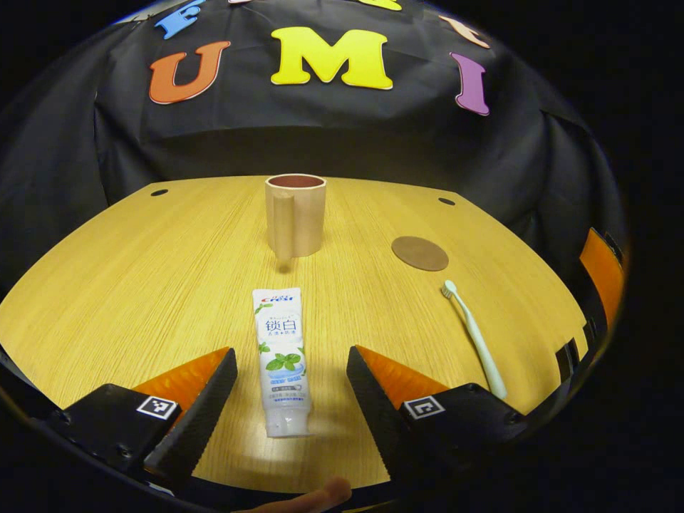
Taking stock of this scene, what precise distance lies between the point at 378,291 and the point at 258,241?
0.560ft

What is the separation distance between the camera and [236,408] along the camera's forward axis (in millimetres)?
113

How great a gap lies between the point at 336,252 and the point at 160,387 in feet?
0.832

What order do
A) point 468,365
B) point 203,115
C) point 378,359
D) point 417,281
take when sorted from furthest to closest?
point 203,115, point 417,281, point 468,365, point 378,359

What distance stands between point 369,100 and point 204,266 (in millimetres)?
593

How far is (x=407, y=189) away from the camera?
2.016 feet

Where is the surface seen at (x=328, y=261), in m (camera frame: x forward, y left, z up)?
(0.274, 0.016, -0.007)

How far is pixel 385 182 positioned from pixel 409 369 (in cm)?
62.2

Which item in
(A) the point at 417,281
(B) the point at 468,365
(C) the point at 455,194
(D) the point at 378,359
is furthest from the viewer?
(C) the point at 455,194

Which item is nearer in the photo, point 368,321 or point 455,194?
point 368,321

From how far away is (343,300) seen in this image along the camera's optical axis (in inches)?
8.81

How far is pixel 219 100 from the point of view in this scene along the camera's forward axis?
1.327ft

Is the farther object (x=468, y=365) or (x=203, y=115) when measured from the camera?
(x=203, y=115)

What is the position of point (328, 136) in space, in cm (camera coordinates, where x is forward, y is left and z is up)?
(52.7, 1.8, 35.9)

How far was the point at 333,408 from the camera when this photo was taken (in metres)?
0.129

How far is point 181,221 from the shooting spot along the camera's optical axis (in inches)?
12.47

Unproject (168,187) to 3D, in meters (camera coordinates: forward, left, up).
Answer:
(0.477, 0.474, 0.231)

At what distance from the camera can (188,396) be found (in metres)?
0.067

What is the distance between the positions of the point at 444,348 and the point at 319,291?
14.2cm

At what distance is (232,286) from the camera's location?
21.3 cm

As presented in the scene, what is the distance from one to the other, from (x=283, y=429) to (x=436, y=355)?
5.72 inches

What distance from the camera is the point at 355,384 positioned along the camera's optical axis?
128 millimetres
